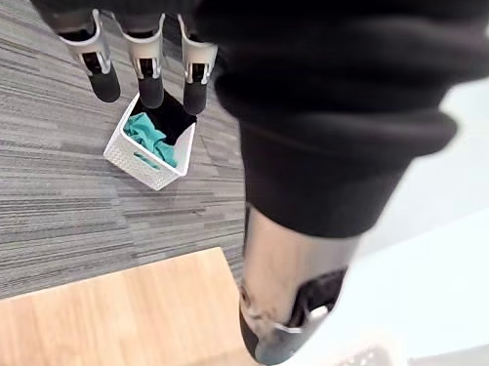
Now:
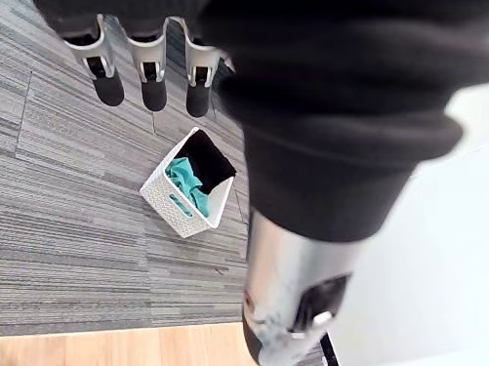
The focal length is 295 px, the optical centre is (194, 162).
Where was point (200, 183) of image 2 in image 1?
[164, 136]
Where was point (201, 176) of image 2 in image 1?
[163, 128]
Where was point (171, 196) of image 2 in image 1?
[135, 154]
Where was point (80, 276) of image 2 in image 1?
[62, 245]
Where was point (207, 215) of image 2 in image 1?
[175, 165]
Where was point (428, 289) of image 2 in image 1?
hidden
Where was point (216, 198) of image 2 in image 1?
[181, 147]
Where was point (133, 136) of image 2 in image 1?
[83, 100]
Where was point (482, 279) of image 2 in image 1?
[425, 172]
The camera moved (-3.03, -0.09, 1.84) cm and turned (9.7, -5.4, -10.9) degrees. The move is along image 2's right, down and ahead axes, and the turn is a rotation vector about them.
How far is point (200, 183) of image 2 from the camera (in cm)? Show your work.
Same point in image 1: (164, 136)
Lens distortion: small
Corrected for the turn = (164, 136) rotated by (-9.7, 5.4, 10.9) degrees = (193, 183)
Parallax in x = 193 - 200 = -7 px, too small to triangulate
Depth by eye ≈ 108.5 cm
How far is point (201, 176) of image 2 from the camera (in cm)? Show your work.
Same point in image 1: (163, 128)
Lens distortion: small
Corrected for the turn = (163, 128) rotated by (-9.7, 5.4, 10.9) degrees = (193, 175)
Parallax in x = 193 - 201 = -8 px, too small to triangulate
Depth by eye ≈ 114.6 cm
